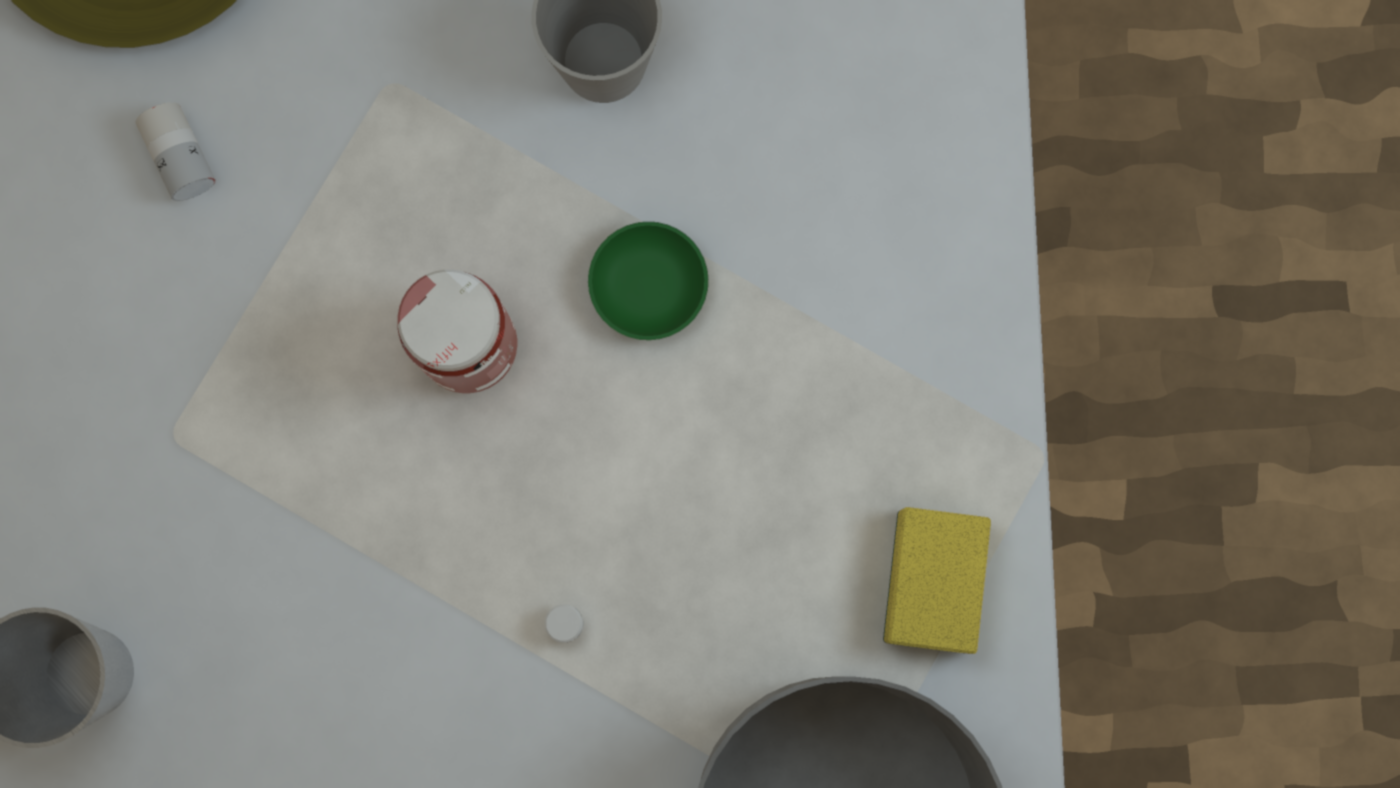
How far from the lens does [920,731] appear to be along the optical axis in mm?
1276

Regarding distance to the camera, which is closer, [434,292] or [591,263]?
[434,292]

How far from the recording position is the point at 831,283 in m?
1.320

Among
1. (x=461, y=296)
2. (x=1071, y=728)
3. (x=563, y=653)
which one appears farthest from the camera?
(x=1071, y=728)

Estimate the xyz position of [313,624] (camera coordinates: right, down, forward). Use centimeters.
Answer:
(-26.7, 15.9, 128.8)

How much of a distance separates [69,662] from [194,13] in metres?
0.462

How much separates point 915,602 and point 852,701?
0.085 metres

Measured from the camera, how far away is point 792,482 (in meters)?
1.301

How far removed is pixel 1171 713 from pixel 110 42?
1.224 metres

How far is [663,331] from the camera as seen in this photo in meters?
1.298

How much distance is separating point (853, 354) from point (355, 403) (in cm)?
35.1

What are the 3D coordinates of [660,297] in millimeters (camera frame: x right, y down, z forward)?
(-28, -68, 1312)

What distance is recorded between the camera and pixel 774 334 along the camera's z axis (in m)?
1.314

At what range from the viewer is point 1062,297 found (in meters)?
1.968

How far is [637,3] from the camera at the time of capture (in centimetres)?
128.4

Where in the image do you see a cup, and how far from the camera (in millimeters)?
(57, 676), 1279 millimeters

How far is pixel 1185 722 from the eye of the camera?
6.278 feet

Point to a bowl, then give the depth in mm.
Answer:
(648, 280), 1314 mm

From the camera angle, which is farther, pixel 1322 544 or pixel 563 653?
pixel 1322 544
